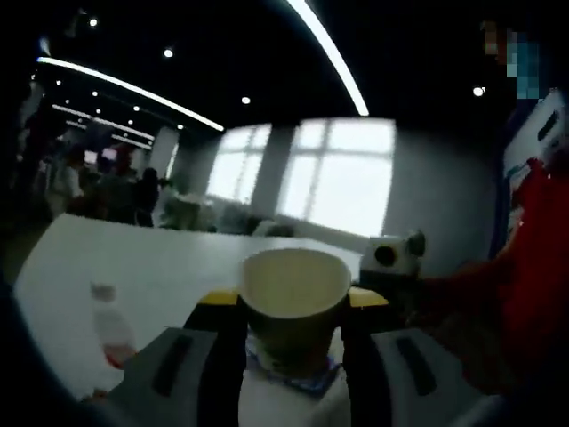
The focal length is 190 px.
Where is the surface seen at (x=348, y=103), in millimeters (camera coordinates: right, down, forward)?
(949, -1759, 2695)

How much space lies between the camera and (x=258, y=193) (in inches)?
136.33

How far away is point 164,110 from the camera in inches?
145.02

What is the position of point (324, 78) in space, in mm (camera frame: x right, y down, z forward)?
(483, -1918, 2267)

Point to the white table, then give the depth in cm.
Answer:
[169, 267], 52.0 cm

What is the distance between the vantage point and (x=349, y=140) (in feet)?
8.884

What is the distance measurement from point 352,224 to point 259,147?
7.843ft

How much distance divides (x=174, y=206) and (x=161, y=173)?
8.114 ft

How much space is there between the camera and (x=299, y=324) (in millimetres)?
78

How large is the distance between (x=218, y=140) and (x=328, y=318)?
5209 millimetres

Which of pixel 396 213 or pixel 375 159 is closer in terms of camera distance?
pixel 396 213

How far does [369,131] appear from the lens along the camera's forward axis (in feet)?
8.376

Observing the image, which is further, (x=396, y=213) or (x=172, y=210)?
(x=172, y=210)

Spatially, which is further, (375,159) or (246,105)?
(246,105)

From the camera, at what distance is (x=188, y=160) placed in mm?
5131

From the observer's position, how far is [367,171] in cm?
251.2

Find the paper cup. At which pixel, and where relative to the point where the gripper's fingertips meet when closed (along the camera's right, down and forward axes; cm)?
[294,308], offset (0.4, -0.3, -4.2)

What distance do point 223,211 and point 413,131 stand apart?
3.043m

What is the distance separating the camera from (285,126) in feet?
11.149
